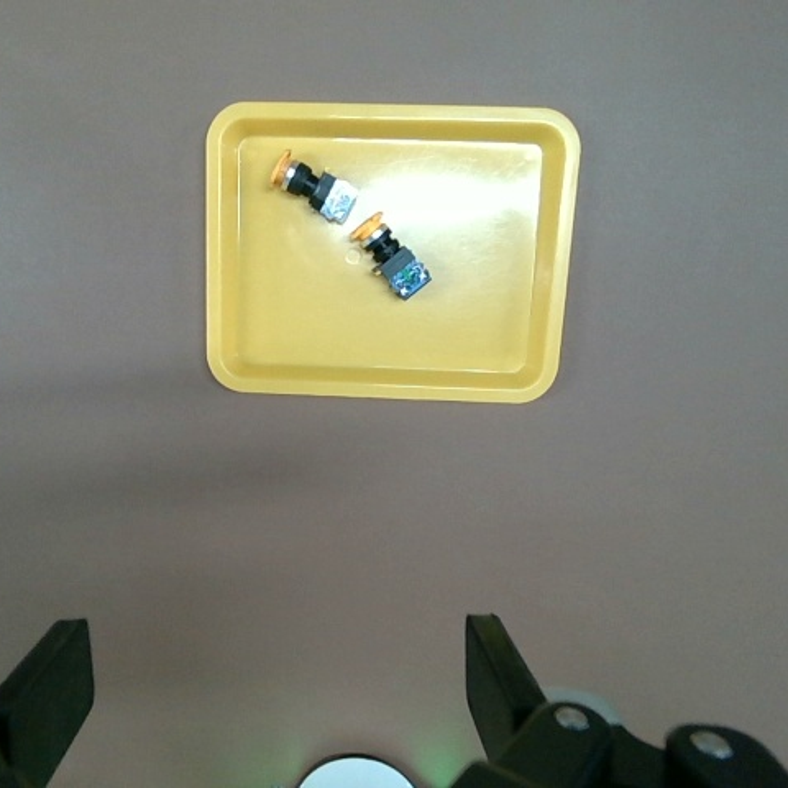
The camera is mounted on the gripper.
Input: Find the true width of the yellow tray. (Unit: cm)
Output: 33.5
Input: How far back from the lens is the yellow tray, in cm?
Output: 59.2
